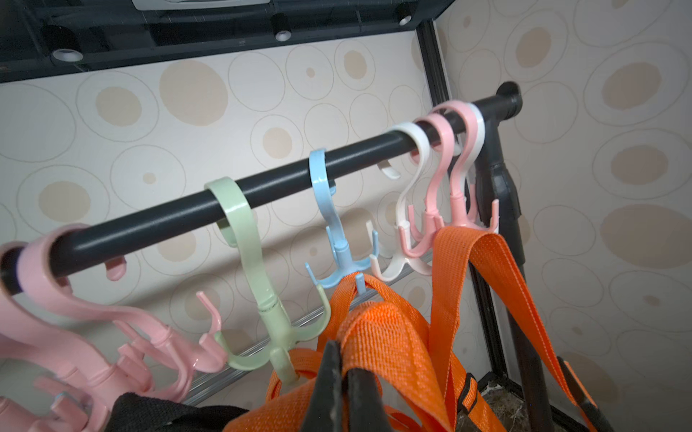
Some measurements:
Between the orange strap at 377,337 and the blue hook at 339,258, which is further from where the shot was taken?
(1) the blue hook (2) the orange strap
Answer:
1
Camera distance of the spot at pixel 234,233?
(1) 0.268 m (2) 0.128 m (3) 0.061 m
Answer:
2
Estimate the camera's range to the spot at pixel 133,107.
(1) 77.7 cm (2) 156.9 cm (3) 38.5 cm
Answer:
3
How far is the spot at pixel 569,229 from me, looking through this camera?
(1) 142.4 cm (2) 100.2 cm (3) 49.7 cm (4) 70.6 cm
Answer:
3
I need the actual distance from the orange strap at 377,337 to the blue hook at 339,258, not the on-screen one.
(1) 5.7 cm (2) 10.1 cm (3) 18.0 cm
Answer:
2
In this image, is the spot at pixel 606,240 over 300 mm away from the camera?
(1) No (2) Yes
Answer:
2
